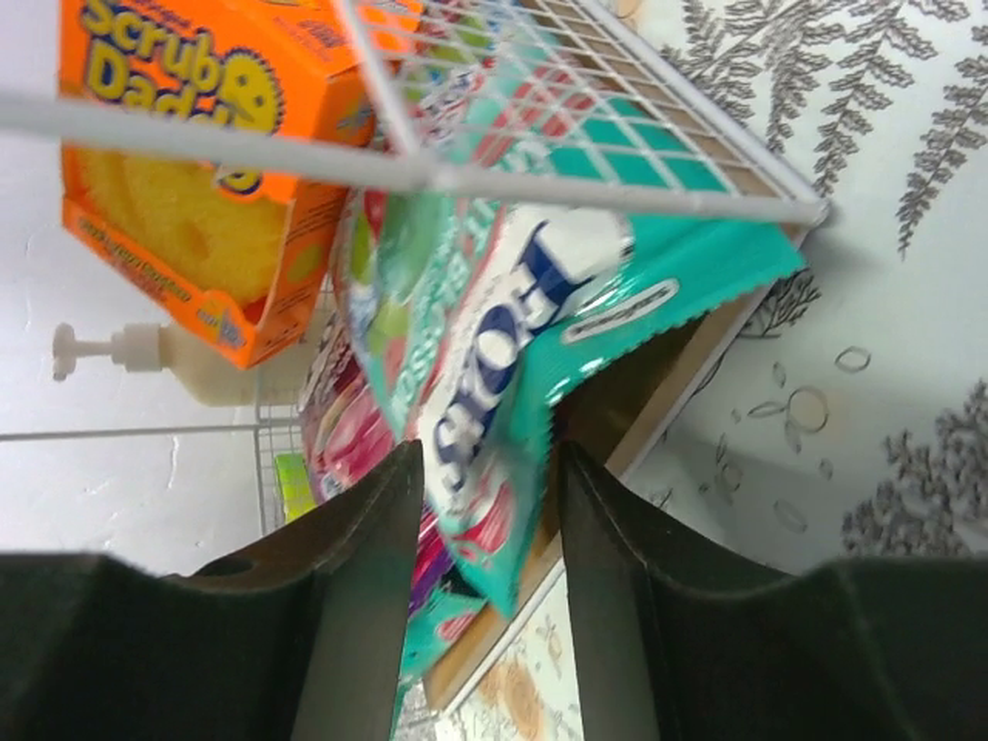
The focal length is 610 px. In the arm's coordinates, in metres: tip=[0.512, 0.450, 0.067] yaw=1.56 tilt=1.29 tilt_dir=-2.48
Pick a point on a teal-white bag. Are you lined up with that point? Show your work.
Teal-white bag: pixel (587, 294)
Spot straight below the gripper: (488, 455)
Error right in the image ~ 0.032 m
Error up in the image ~ 0.036 m
Image right, in the arm's axes = (cos(yaw), sin(yaw)) = (cos(1.56), sin(1.56)) = (0.011, 1.000)
Image up, in the arm's axes = (-sin(yaw), cos(yaw)) = (-1.000, 0.011)
Move = error right * image right + error up * image up = 0.032 * (0.011, 1.000) + 0.036 * (-1.000, 0.011) = (-0.036, 0.032) m
Target = tip + move = (0.512, 0.450) + (-0.036, 0.032) = (0.476, 0.482) m
Length of the move = sqrt((-0.036)**2 + 0.032**2) = 0.048 m
Lined up (within 0.02 m)? 0.048 >= 0.02, so no
